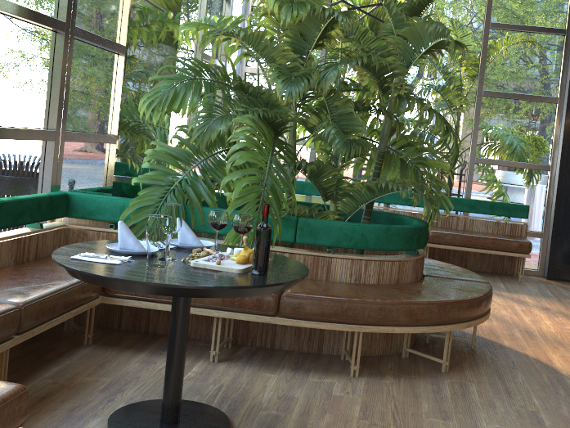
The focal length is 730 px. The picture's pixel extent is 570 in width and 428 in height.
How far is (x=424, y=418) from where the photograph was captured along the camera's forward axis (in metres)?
3.67

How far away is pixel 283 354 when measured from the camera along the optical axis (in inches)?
180

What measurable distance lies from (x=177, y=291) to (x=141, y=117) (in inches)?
89.1

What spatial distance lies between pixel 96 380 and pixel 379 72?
105 inches

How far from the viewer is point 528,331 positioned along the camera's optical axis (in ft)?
18.7

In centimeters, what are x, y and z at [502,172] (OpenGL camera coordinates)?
(262, 50, -855)

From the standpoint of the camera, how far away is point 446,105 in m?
8.59

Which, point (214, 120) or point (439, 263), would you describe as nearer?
point (214, 120)

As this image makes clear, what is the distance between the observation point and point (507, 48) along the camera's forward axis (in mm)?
8417

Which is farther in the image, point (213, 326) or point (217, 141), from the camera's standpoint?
point (217, 141)

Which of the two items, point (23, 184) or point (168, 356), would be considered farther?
point (23, 184)

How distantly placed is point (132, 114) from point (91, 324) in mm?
1464

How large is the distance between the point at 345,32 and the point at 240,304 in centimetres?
239

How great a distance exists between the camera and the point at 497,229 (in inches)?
332

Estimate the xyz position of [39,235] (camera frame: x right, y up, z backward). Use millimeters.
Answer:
(-1460, -121, -4531)

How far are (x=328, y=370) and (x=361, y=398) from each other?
1.53 feet

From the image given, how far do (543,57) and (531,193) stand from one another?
1.64 meters

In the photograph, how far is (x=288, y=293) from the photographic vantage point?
4144mm

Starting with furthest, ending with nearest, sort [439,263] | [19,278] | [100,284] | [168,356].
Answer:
[439,263] → [19,278] → [168,356] → [100,284]

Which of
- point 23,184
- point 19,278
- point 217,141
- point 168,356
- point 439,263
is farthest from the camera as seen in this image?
point 439,263

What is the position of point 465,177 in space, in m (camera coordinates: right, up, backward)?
(2.19, 0.44, -8.63)

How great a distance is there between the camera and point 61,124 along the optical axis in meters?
4.91

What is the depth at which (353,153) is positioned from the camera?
4.51 meters
